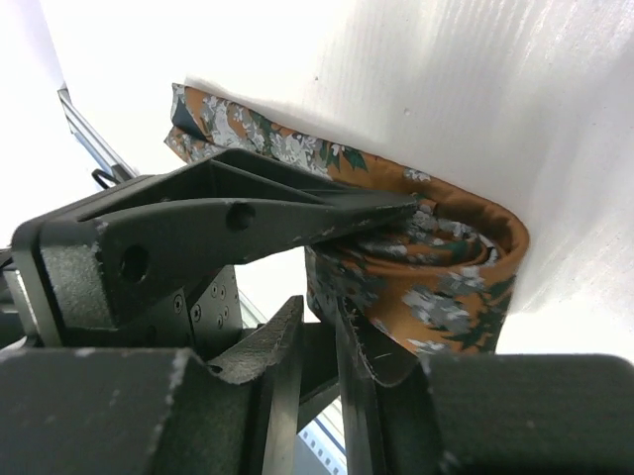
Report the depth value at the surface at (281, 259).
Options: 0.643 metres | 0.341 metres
0.341 metres
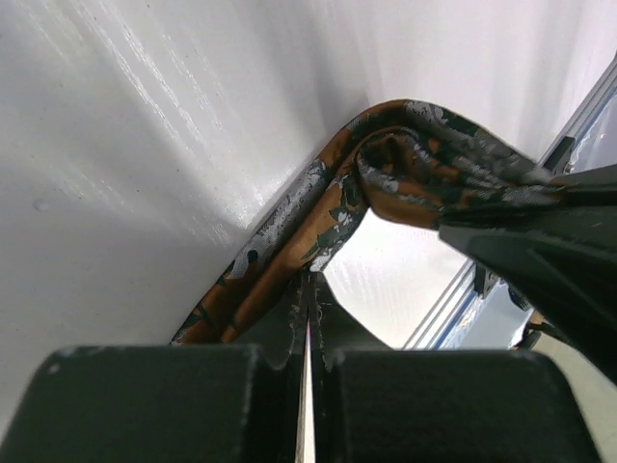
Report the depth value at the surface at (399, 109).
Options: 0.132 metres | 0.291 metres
0.132 metres
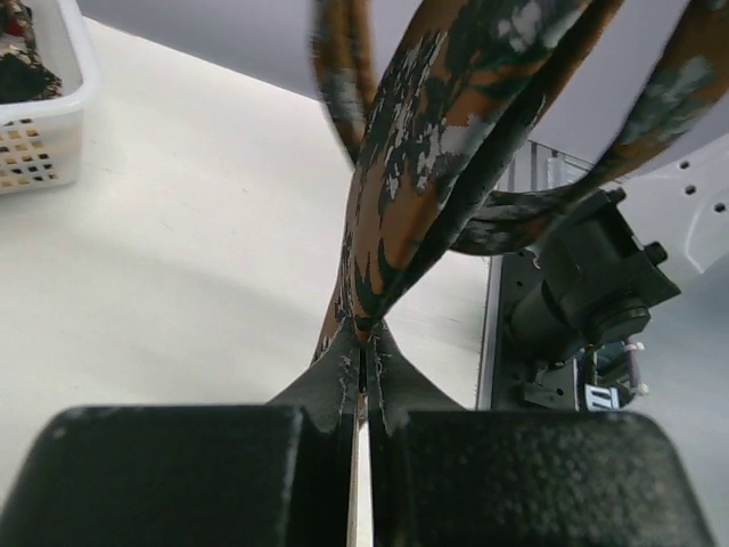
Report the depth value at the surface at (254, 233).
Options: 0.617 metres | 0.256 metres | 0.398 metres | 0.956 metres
0.398 metres
